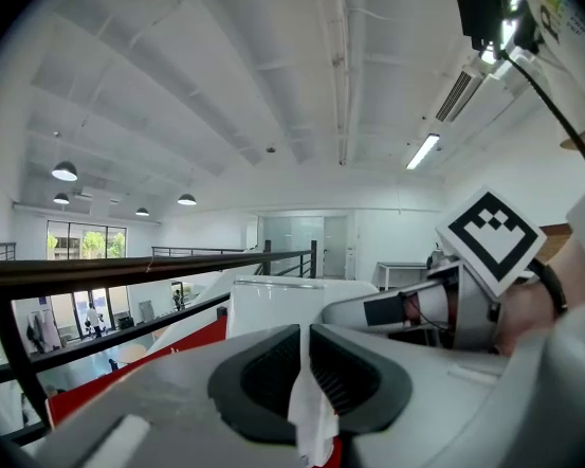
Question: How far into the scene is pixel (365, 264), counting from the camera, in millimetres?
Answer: Approx. 3863 mm.

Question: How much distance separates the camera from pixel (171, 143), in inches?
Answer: Approx. 127.3 in.

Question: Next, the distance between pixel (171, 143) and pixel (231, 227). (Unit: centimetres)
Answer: Approx. 291.3 cm.

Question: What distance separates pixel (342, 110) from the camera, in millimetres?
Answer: Approx. 2297 mm.

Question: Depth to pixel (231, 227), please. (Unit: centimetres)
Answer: Approx. 500.9 cm.

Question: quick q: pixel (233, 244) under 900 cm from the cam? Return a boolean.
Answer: True

